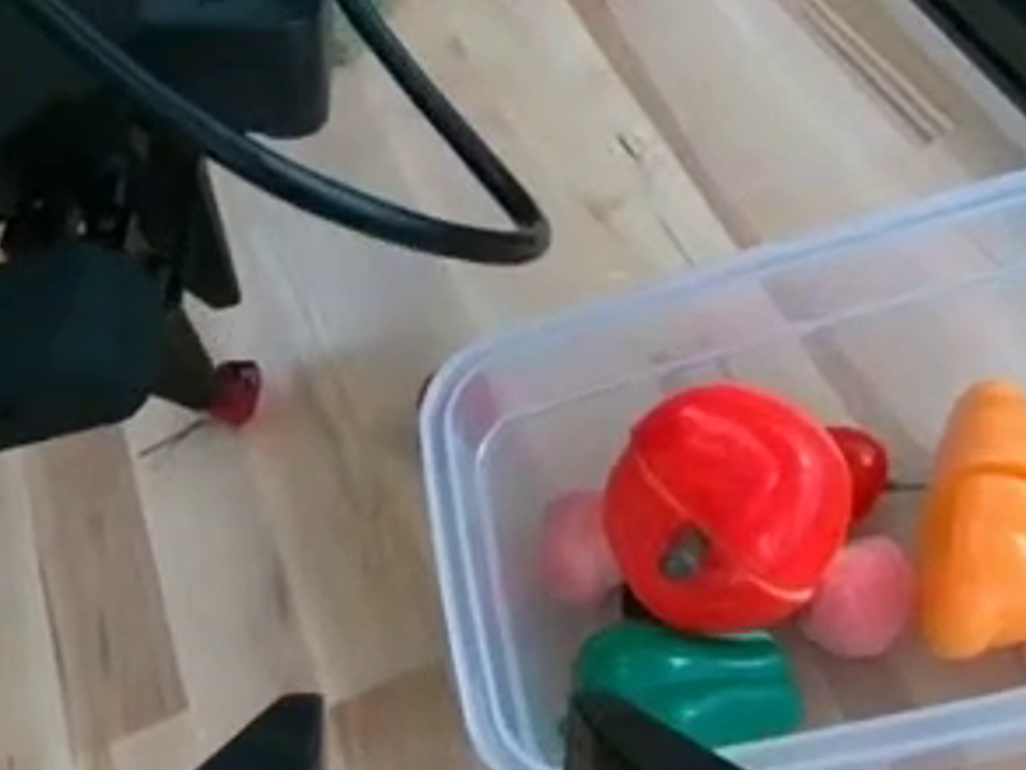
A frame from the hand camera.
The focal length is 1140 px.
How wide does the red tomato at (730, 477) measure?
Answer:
My estimate is 2.1 inches.
